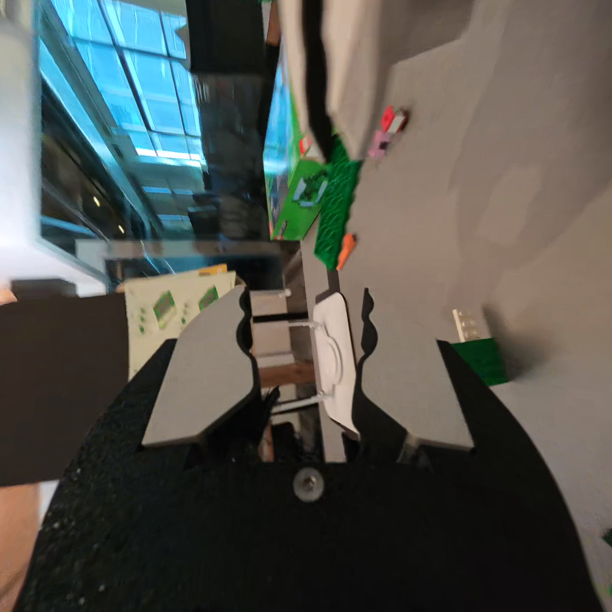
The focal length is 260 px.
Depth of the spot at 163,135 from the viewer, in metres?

4.524 metres

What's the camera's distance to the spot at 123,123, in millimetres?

4341 millimetres

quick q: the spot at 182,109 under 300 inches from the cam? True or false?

True

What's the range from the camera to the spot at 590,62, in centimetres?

13.1 centimetres

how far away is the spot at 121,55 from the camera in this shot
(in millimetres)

3631 millimetres

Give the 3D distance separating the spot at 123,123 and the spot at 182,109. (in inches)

39.7 inches

